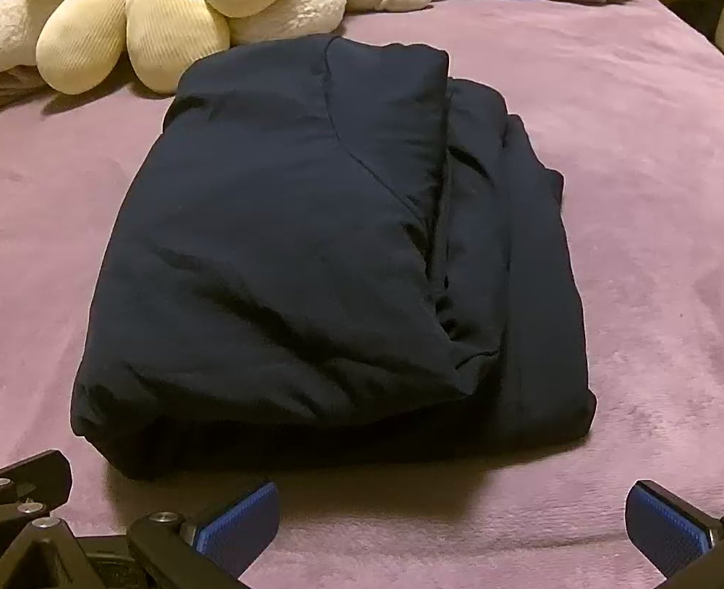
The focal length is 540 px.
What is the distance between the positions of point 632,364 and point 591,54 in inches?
19.20

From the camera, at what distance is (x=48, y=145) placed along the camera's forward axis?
0.619m

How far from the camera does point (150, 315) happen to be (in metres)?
0.226

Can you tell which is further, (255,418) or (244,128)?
(244,128)

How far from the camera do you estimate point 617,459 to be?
242 mm

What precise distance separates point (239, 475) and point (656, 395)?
0.757 ft

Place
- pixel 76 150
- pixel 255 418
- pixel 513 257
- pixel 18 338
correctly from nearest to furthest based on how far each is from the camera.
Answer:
1. pixel 255 418
2. pixel 513 257
3. pixel 18 338
4. pixel 76 150

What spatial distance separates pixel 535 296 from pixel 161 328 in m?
0.177

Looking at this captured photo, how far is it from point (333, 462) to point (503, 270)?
0.124m

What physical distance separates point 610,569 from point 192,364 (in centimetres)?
20.7

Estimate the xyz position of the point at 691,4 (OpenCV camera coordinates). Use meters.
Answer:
(1.596, -1.579, 2.110)

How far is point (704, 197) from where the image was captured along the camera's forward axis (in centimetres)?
38.4

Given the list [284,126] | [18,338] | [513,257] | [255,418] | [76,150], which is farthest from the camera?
[76,150]

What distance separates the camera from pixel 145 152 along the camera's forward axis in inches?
21.53

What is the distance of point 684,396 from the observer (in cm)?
26.0

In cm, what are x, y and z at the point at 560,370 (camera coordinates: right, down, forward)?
(9.5, 3.6, 24.5)

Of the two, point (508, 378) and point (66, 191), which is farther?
point (66, 191)

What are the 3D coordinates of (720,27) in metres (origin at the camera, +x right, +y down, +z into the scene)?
(1.513, -1.270, 1.807)

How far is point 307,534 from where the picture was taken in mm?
239

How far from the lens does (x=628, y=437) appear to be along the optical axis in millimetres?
250

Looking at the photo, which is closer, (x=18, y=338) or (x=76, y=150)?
(x=18, y=338)

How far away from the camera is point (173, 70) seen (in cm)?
63.7

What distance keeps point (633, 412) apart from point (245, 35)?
0.645 metres
